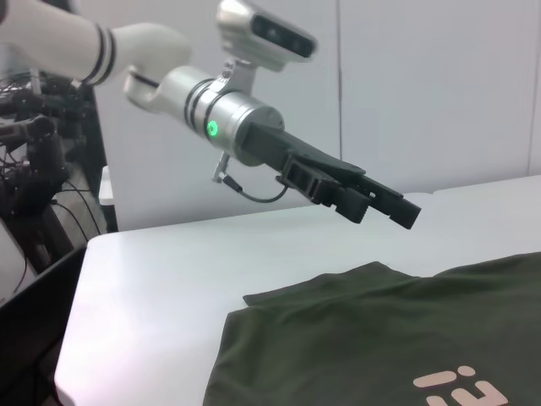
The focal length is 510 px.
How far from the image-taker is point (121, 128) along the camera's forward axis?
82.4 centimetres

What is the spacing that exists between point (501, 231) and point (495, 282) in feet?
0.607

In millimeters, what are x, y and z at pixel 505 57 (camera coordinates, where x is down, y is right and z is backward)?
(-266, 415, -935)

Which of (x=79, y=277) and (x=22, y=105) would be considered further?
(x=22, y=105)

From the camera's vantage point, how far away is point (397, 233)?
75.7 cm

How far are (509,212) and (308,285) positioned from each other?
40.0 centimetres

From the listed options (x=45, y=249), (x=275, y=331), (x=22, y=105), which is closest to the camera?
(x=275, y=331)

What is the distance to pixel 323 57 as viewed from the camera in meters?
0.855

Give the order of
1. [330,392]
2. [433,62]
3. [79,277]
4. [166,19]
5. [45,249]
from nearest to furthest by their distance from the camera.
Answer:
[330,392] → [79,277] → [166,19] → [433,62] → [45,249]

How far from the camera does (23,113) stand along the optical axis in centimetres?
143.0

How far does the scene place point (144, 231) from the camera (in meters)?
0.829

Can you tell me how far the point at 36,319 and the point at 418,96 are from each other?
70.5cm

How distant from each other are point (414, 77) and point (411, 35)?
0.228ft

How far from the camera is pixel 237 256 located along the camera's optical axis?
0.710m

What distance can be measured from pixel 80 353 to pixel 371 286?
31.6 cm

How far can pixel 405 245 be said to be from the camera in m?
0.710

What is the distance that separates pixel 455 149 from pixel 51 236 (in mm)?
1341

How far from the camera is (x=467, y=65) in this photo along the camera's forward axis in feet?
3.024

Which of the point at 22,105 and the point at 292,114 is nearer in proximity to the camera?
the point at 292,114

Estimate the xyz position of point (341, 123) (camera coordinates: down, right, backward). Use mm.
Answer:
(-143, 115, -897)

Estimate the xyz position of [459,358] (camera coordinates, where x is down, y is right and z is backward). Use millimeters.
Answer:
(131, 158, -444)

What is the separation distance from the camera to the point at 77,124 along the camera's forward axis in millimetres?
1644

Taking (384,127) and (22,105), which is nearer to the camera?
(384,127)
